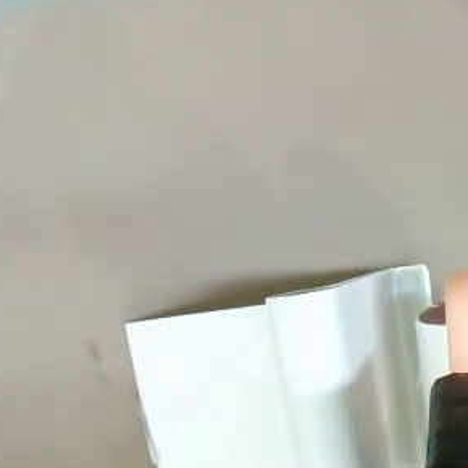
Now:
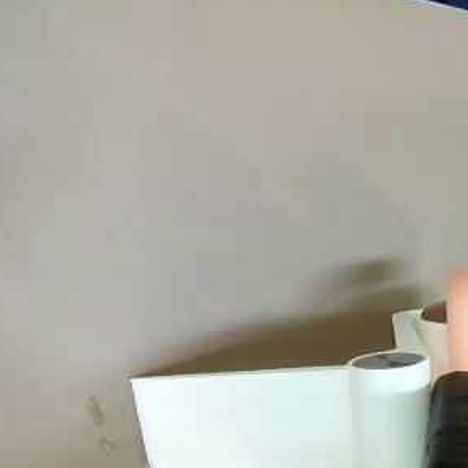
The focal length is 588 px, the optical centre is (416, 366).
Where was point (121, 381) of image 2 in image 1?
[116, 325]
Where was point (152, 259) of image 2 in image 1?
[141, 225]
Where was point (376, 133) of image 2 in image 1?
[354, 104]
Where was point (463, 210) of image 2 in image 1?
[458, 171]
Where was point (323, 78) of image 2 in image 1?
[296, 60]
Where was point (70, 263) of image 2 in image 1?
[72, 231]
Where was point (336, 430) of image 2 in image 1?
[268, 359]
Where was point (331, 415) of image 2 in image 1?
[263, 346]
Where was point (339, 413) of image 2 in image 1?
[269, 344]
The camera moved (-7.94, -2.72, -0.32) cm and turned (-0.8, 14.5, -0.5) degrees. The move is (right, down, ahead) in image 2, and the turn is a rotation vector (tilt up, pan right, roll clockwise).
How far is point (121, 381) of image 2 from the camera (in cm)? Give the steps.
Match in image 1: (116, 325)
Lens distortion: too large to triangulate
Estimated depth: about 20.0 cm
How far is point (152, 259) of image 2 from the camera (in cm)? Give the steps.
Match in image 1: (141, 225)
Lens distortion: too large to triangulate
Estimated depth: about 20.1 cm
